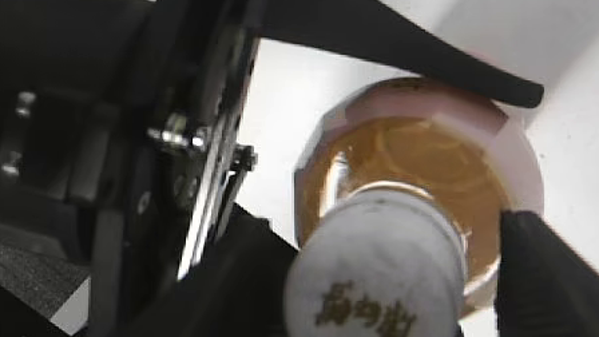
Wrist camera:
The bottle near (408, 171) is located 3cm from the end effector's fingertips.
